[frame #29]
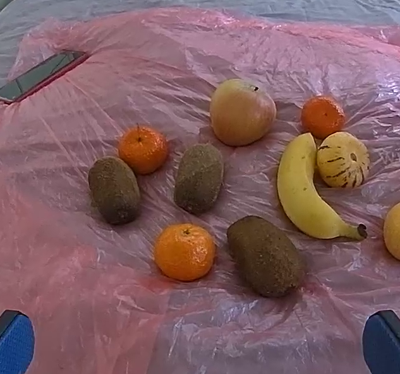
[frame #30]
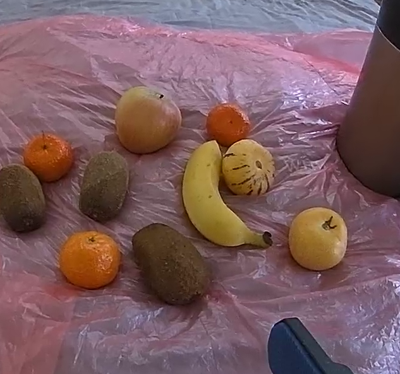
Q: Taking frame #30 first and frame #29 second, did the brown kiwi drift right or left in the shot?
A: Right
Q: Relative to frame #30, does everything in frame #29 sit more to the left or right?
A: Right
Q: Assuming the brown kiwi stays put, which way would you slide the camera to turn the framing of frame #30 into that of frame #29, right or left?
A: Left
